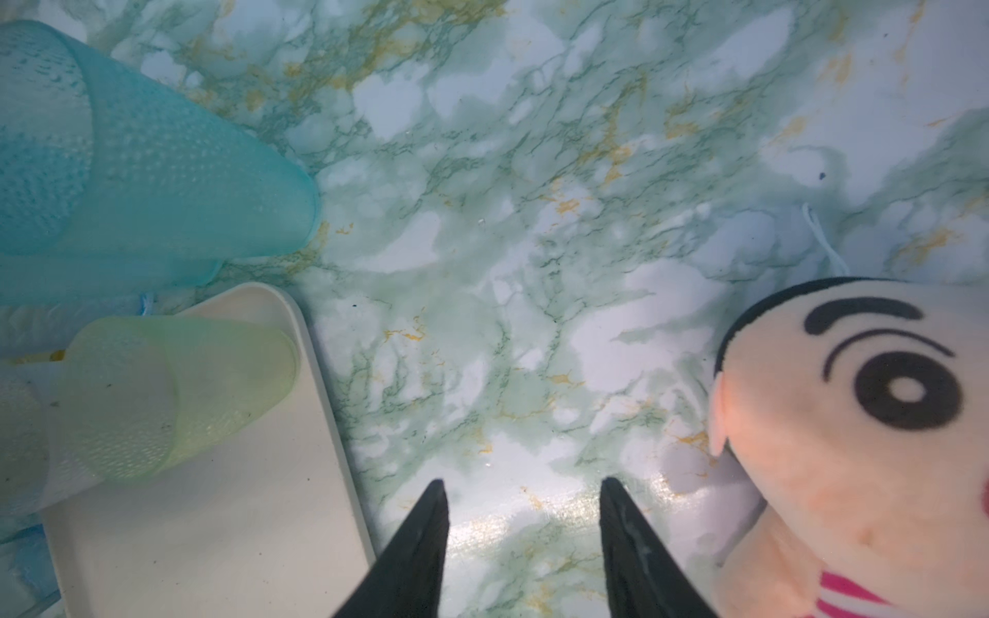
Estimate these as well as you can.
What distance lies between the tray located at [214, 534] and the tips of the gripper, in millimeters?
About 294 mm
